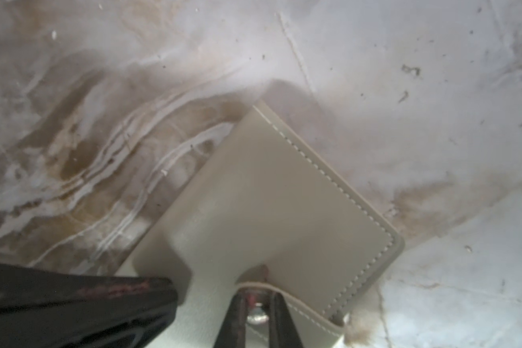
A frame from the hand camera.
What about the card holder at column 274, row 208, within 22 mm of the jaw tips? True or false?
false

